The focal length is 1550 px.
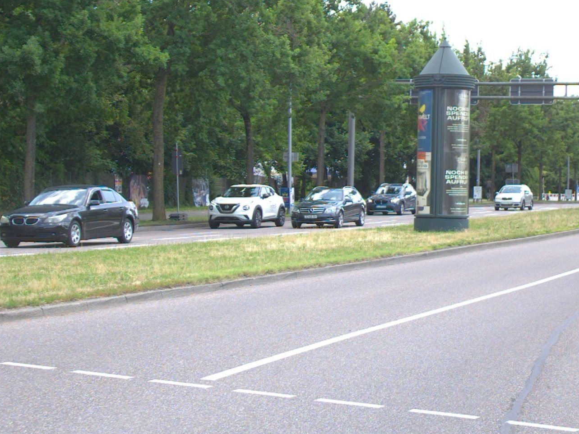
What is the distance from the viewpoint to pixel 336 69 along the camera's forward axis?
211 ft

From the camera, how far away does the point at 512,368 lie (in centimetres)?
1336

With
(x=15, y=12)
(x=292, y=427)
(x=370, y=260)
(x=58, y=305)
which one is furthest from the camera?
(x=15, y=12)

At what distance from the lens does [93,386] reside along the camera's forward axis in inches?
435

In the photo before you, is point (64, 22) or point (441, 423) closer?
point (441, 423)

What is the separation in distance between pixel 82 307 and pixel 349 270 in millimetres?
8989

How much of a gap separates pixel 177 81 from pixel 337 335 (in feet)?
138

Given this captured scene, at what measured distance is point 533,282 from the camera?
24752 mm

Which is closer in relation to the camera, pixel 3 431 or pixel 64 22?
pixel 3 431

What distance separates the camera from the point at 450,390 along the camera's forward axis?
39.1 ft

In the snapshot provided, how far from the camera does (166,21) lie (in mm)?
53624

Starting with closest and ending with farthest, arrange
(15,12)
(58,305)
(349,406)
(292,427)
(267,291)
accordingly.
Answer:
1. (292,427)
2. (349,406)
3. (58,305)
4. (267,291)
5. (15,12)

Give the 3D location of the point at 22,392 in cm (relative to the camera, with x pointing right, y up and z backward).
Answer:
(-182, -118, -1052)

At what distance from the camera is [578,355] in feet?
47.9

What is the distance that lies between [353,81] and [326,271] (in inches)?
1962

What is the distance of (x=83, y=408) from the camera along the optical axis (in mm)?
9938

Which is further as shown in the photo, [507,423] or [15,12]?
[15,12]

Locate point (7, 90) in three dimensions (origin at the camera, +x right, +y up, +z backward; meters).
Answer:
(-8.93, 3.96, -48.95)

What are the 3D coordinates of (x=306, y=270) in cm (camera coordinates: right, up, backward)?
(26, -80, -2350)

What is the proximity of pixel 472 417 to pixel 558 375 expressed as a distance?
2.87m

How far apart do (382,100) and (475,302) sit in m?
57.7

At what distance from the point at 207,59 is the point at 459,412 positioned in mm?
46740

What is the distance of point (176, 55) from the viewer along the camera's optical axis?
159 feet
